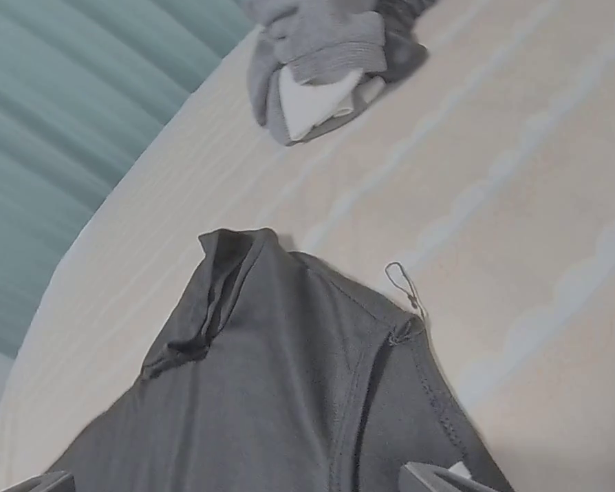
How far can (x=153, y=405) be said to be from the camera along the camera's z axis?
269 mm

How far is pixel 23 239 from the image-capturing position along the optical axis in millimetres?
1450

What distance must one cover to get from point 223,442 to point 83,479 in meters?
0.22

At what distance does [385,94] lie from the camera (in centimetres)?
31.9

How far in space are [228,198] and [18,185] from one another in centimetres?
154.2

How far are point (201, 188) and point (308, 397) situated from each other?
1.335ft

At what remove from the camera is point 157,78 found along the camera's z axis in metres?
1.34

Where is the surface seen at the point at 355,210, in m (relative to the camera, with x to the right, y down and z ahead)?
(0.034, -0.025, 0.258)

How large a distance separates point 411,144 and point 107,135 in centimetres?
151.4

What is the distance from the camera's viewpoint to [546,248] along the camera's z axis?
0.16 metres

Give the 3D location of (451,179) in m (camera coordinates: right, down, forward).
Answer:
(0.088, -0.041, 0.217)

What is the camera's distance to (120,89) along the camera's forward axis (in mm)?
1306

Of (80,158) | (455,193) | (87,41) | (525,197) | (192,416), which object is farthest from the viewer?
(80,158)

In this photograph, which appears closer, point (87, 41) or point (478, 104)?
point (478, 104)

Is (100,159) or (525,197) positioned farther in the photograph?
(100,159)

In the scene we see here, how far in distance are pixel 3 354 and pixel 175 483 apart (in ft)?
8.35

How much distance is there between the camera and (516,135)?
202 mm

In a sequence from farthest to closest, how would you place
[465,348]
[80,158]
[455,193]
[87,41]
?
[80,158]
[87,41]
[455,193]
[465,348]

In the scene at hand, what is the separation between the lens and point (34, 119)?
3.983 ft

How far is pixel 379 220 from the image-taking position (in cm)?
23.7

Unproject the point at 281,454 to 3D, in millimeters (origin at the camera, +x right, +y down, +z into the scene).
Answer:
(-11, 110, 171)

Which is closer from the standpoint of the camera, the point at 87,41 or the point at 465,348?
the point at 465,348

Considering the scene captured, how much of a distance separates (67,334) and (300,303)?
65.5 cm
